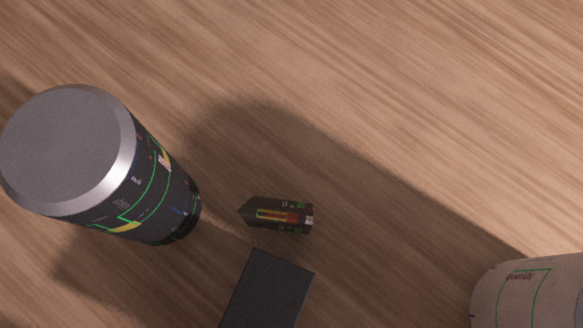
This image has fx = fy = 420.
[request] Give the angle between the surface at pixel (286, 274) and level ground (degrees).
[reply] 0 deg.
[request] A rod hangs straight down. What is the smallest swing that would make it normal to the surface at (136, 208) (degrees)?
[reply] 90 deg.
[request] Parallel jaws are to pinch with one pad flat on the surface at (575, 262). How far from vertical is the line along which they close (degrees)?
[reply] 90 deg.
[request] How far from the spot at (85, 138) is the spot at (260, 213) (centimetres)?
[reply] 9.7 centimetres.
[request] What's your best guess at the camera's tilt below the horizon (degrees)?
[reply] 74 deg.
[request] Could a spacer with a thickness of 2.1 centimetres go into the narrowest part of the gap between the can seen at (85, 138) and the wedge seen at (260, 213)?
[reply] Yes.
